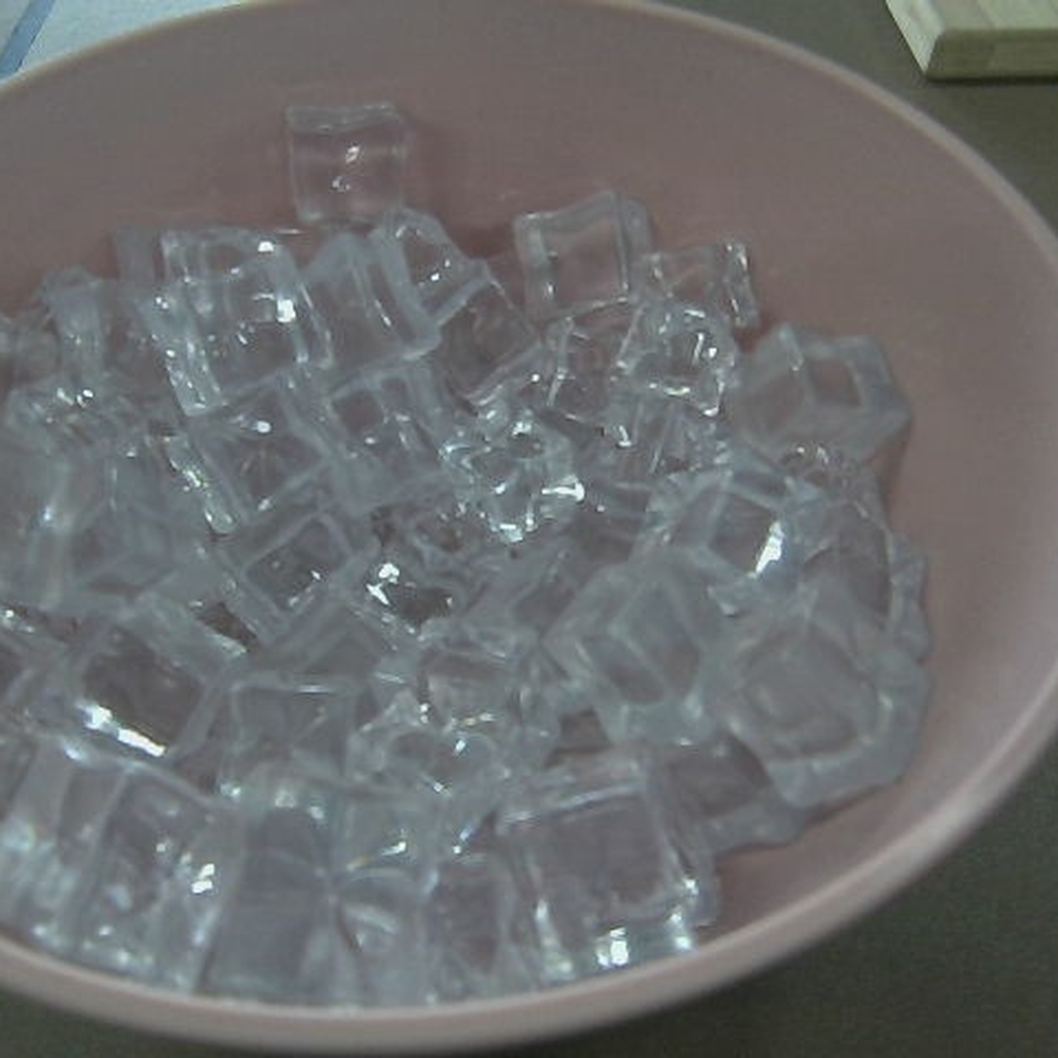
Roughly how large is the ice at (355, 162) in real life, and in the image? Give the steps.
True span ≈ 2.4 cm
Endpoints: (289, 166), (403, 160)
Apparent span = √((403 - 289)² + (166 - 160)²) = 114 px
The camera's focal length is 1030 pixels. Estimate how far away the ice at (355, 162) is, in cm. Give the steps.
Depth = focal length × true span / apparent span = 1030 × 2.4 / 114 = 21.7 cm
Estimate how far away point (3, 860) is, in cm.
10.9
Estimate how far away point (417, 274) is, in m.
0.199
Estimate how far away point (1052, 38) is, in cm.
35.6
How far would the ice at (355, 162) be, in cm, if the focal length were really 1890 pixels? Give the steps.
Depth = focal length × true span / apparent span = 1890 × 2.4 / 114 = 39.8 cm
